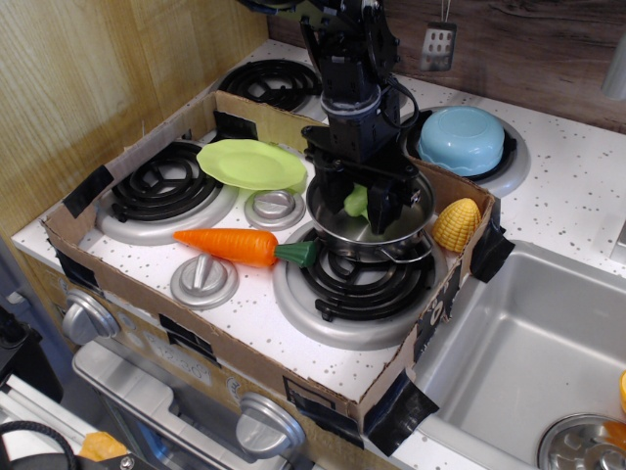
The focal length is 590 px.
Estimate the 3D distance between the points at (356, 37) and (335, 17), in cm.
6.2
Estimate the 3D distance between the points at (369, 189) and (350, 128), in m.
0.05
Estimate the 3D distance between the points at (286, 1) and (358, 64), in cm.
9.0
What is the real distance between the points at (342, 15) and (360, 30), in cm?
3.0
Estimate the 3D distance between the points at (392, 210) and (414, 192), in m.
0.04
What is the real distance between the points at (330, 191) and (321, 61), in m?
0.12
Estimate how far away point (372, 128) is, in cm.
40.0
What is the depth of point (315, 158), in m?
0.45
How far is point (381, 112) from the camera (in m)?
0.40
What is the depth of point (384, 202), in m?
0.41
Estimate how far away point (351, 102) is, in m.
0.38
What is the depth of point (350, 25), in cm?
32.6
